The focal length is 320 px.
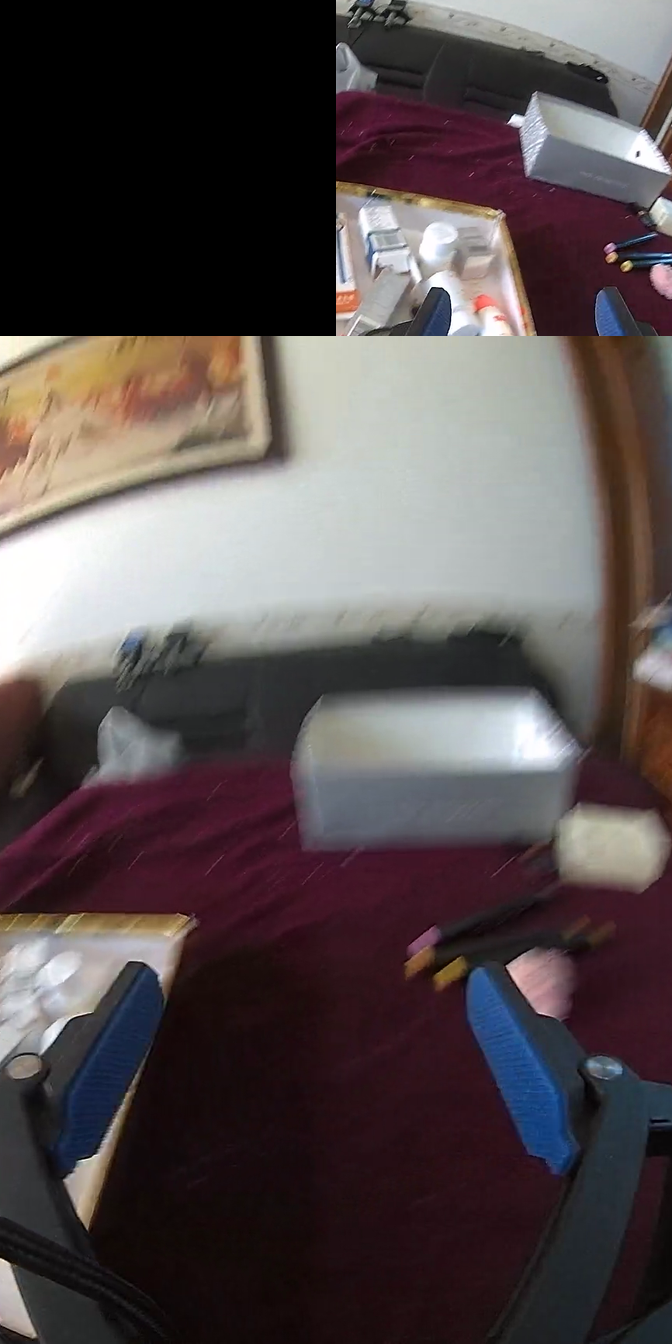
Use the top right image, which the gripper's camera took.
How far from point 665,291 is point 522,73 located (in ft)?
4.447

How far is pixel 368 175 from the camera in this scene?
420 mm

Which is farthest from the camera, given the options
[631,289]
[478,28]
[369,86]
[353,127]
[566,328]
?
[478,28]

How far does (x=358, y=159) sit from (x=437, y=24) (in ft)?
4.552

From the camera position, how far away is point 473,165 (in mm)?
544

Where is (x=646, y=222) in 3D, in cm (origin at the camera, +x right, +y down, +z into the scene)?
(27.3, 9.9, 56.2)

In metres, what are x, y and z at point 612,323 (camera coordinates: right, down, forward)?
(0.034, 0.047, 0.086)

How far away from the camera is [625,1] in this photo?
1.623 meters

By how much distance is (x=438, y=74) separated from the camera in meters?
1.441

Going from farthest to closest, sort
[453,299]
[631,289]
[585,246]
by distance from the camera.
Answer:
[585,246] > [631,289] > [453,299]

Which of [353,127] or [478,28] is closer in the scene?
[353,127]

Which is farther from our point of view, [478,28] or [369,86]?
[478,28]

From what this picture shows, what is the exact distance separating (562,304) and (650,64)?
192.4cm

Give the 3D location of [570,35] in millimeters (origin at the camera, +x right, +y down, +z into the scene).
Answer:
(366, -772, 1706)

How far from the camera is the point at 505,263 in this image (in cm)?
31.7

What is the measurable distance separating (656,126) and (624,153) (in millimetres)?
1200

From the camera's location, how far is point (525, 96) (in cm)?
158.0

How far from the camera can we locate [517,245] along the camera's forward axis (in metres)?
0.399

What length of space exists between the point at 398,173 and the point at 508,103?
45.91 inches

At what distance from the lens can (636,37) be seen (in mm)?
1740

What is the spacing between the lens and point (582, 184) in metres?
0.589

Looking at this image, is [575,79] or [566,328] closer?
[566,328]

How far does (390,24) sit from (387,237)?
1.434 metres
